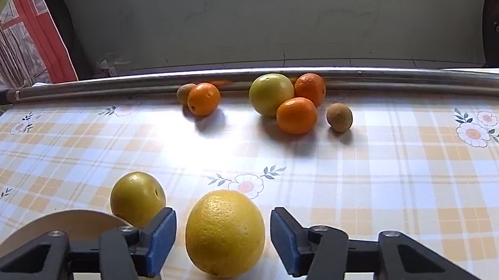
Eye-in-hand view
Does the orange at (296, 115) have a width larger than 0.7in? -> yes
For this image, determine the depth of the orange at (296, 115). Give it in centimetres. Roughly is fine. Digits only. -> 30
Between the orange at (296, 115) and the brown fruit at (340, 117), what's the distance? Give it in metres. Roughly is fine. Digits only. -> 0.04
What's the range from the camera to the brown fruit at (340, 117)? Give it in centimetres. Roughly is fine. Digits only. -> 29
